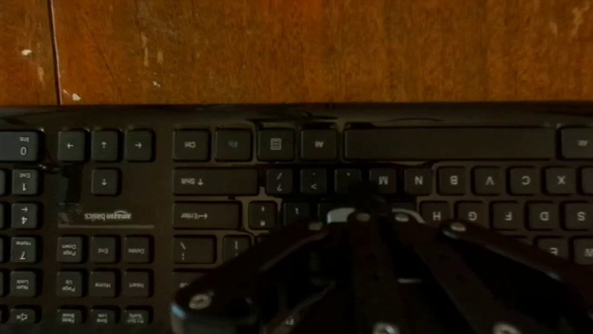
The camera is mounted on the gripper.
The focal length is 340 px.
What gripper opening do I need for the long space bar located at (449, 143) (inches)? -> 0.7 in
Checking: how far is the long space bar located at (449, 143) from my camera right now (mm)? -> 184 mm
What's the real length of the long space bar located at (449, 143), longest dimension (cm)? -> 10.8 cm
